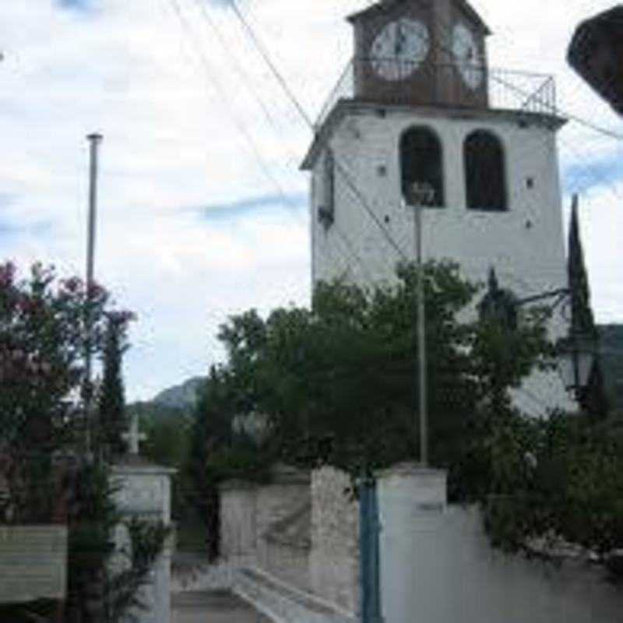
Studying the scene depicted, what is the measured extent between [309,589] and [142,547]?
8929mm

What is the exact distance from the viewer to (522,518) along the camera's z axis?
1568 cm

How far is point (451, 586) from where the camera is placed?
1633 centimetres

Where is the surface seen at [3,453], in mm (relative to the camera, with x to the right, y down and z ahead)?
(-2635, 1216, 12375)

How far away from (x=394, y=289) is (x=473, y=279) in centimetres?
1658

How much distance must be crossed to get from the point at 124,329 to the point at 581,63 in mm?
11244

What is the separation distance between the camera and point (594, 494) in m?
14.8

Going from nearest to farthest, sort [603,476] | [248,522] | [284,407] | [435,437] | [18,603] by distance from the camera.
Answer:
1. [18,603]
2. [603,476]
3. [435,437]
4. [284,407]
5. [248,522]

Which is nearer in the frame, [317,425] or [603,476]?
[603,476]

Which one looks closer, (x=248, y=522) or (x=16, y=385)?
(x=16, y=385)

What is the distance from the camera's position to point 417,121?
1626 inches

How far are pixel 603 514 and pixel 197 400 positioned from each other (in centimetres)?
3299

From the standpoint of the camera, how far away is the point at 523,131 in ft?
139

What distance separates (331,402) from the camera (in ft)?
71.7

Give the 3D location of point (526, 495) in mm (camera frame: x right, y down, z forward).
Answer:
(2323, 1987, 15602)

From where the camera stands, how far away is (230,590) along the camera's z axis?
3278cm

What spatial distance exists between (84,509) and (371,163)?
27.8 meters

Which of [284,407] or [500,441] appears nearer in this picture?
[500,441]

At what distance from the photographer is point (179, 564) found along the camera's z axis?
45.7 m

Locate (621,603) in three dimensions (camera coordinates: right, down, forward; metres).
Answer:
(3.55, 3.35, 16.56)

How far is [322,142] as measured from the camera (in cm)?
4266

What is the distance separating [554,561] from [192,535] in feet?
126

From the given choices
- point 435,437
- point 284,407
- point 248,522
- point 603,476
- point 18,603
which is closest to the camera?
point 18,603
